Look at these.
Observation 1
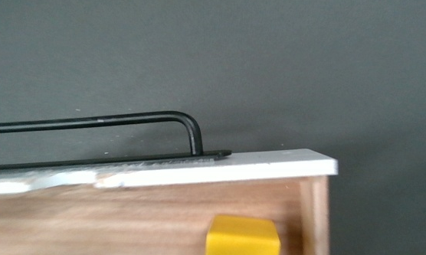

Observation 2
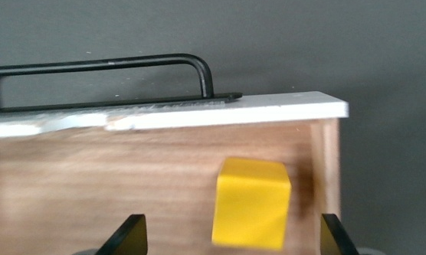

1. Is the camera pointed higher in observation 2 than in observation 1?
No
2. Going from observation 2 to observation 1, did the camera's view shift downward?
No
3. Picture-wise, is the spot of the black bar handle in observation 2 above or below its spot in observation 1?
Above
